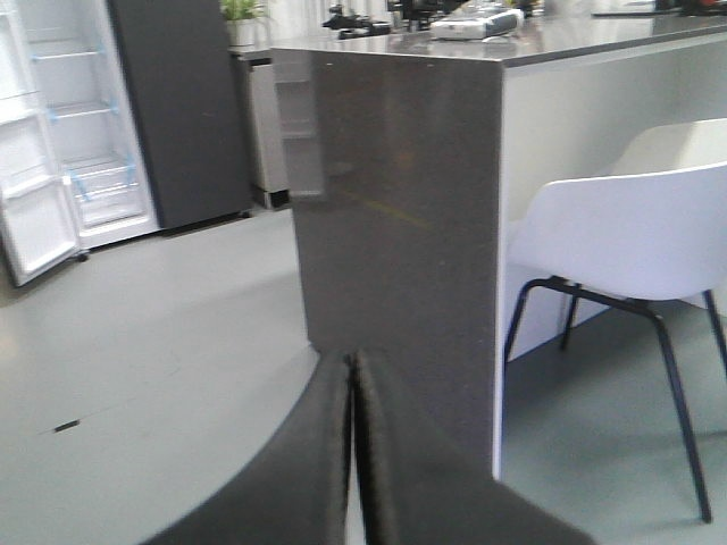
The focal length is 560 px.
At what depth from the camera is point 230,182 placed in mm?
2896

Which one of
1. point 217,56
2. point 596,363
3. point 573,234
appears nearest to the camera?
point 573,234

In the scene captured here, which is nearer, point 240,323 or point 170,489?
point 170,489

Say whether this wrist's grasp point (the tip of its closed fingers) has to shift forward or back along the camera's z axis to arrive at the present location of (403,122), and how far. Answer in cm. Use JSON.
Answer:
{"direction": "forward", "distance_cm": 98.7}

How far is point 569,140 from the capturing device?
4.414ft

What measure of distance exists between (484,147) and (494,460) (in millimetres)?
673

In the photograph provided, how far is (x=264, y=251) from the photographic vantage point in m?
2.575

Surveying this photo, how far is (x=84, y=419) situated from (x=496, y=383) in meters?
1.144

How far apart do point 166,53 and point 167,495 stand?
6.376 ft

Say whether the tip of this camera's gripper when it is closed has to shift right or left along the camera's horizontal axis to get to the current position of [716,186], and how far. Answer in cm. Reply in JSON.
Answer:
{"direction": "right", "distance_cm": 59.3}

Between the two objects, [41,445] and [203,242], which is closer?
[41,445]

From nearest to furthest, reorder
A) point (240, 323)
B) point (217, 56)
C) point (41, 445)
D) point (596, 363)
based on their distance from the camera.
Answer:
point (41, 445)
point (596, 363)
point (240, 323)
point (217, 56)

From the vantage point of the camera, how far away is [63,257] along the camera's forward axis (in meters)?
2.489

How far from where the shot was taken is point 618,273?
1088 mm

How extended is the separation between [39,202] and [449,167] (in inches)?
77.26

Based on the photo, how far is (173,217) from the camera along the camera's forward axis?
2791 millimetres

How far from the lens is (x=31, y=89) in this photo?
2.251m

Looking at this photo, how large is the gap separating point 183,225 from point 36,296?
749 millimetres

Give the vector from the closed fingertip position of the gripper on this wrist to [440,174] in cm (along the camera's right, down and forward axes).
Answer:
(17.1, -17.1, 94.8)

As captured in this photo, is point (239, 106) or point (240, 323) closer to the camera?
point (240, 323)

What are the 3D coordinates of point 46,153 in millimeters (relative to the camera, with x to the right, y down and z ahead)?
(-1262, -395, 2356)

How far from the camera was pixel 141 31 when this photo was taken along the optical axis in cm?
246.0

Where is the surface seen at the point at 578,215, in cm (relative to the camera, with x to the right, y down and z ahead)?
(42.7, -6.3, 105.5)

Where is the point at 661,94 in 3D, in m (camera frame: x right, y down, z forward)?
(0.861, -0.425, 1.564)

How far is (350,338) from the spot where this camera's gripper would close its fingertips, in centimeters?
147.9

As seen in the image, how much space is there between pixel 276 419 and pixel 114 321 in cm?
88.7

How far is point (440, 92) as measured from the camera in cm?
100.2
